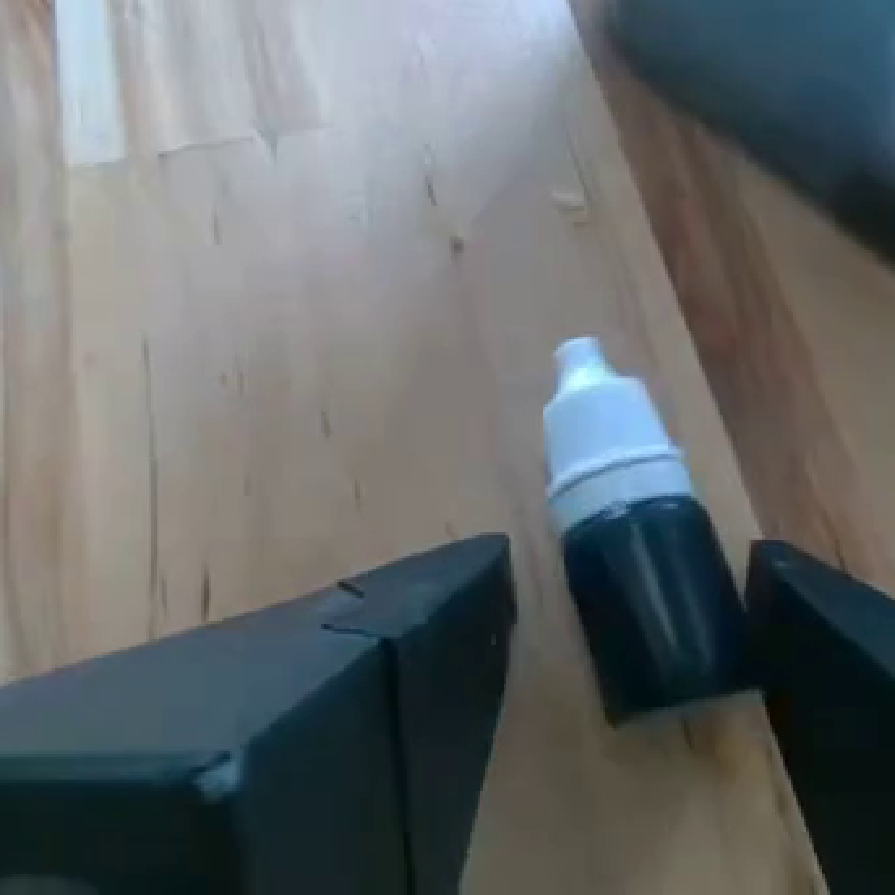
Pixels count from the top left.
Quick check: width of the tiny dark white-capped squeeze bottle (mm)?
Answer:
approx. 17mm
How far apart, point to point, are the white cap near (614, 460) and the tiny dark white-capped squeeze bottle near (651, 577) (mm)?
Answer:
approx. 15mm
